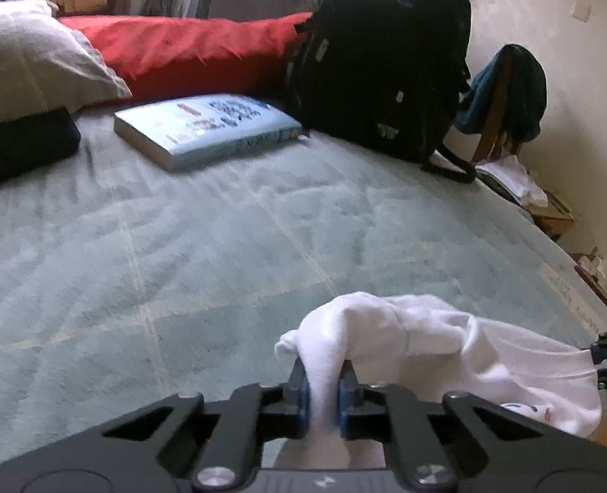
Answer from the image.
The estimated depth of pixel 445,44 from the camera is 23.8in.
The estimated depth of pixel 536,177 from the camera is 52.4in.
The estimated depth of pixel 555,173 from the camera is 53.2in.
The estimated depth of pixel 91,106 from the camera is 21.6in.
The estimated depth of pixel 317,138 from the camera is 25.5in.
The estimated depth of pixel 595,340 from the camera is 15.5in.
